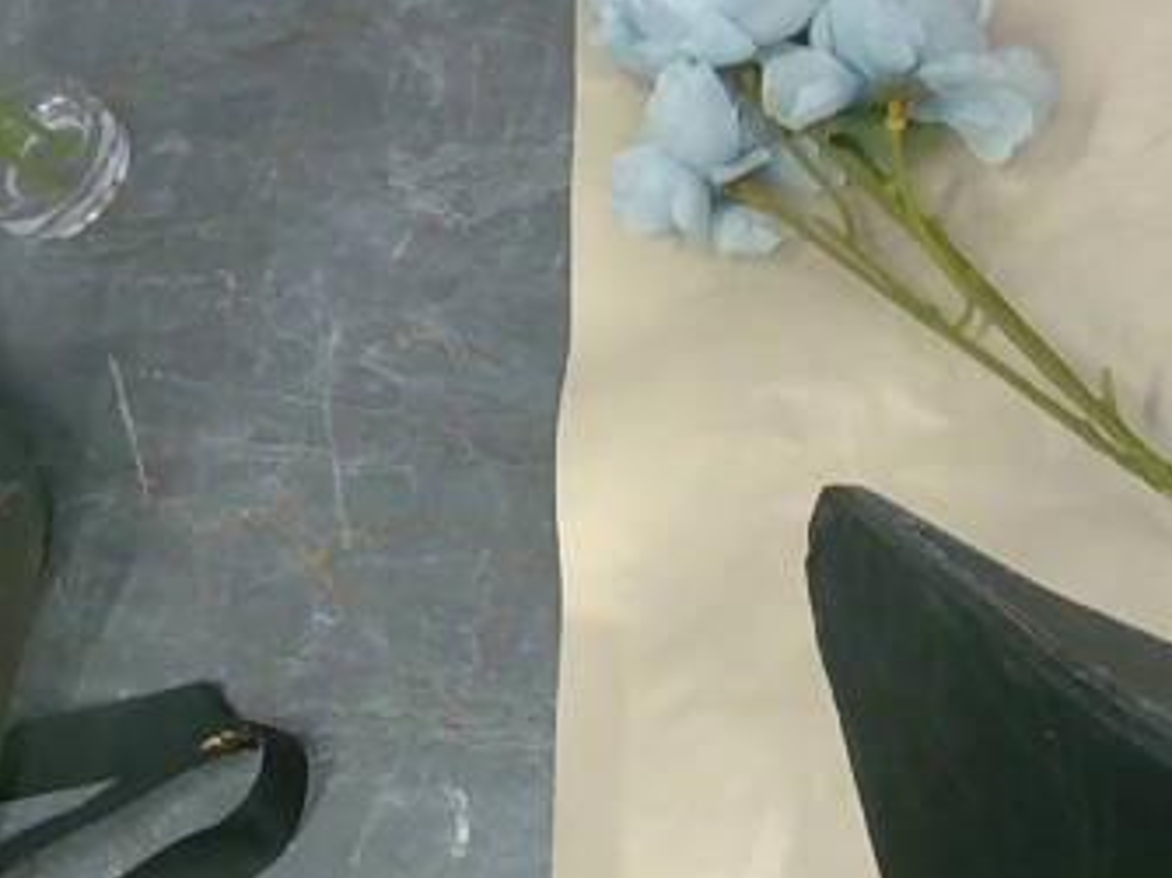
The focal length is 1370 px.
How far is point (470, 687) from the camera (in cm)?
41.0
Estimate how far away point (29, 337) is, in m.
0.561
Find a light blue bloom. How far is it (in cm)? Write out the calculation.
Pixel: (900, 29)
Endpoints: (813, 33), (1050, 74)
Span in the image = √((1050 - 813)² + (74 - 33)²) = 241 px
Actual span ≈ 6.6 cm
Depth = focal length × actual span / span in the image = 1370 × 6.6 / 241 = 37.5 cm
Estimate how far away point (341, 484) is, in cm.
46.3
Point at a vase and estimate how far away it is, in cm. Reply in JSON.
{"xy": [29, 148], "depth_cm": 55.4}
